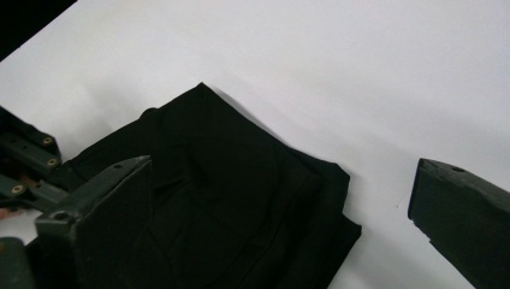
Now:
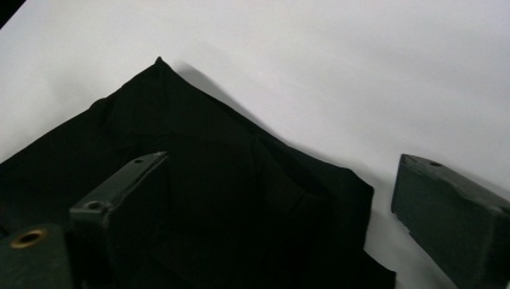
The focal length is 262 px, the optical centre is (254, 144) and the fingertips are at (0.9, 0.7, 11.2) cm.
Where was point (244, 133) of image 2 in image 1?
[266, 140]
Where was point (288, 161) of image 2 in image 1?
[298, 157]
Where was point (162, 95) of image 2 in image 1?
[205, 110]
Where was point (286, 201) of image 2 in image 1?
[296, 183]
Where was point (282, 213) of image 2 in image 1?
[292, 191]
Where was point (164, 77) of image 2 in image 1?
[207, 97]
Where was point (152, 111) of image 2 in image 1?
[196, 120]
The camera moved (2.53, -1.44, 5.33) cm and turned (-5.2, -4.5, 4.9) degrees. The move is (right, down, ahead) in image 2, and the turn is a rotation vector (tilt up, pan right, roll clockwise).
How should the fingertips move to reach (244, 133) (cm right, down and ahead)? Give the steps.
In image 1: (266, 140)
Lens distortion: small
Corrected for the turn = (266, 140) rotated by (5.2, 4.5, -4.9) degrees = (285, 114)
Parallax in x = 285 - 244 = 41 px
Pixels from centre = 285 - 254 = 31 px
Depth = (focal length * move right - pixels from centre * move ahead) / parallax = (262 * 2.53 - 31 * 5.33) / 41 = (662.86 - 165.23) / 41 = 497.63 / 41 = 12.1 cm
Right of the camera = (x - centre x) * depth / focal length = (244 - 254) * 12.1 / 262 = -0.5 cm
Down from the camera = (y - centre y) * depth / focal length = (133 - 144) * 12.1 / 262 = -0.5 cm
From the fingertips = (right, down, depth) - fingertips = (-0.5, -0.5, 12.1) - (0.9, 0.7, 11.2) = (-1.4, -1.2, 0.9) cm
Would the fingertips close on that exact spot? maybe
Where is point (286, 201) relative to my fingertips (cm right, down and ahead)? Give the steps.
In image 1: (296, 183)
Lens distortion: small
Corrected for the turn = (296, 183) rotated by (5.2, 4.5, -4.9) degrees = (319, 155)
Parallax in y = 155 - 201 = -46 px
Pixels from centre = 155 - 144 = 11 px
Depth = (focal length * move down - pixels from centre * move ahead) / parallax = (262 * (-1.44) - 11 * 5.33) / (-46) = (-377.28 - 58.63) / (-46) = -435.91 / (-46) = 9.5 cm
Right of the camera = (x - centre x) * depth / focal length = (286 - 254) * 9.5 / 262 = 1.2 cm
Down from the camera = (y - centre y) * depth / focal length = (201 - 144) * 9.5 / 262 = 2.1 cm
From the fingertips = (right, down, depth) - fingertips = (1.2, 2.1, 9.5) - (0.9, 0.7, 11.2) = (0.3, 1.4, -1.7) cm
Would the fingertips close on that exact spot? yes
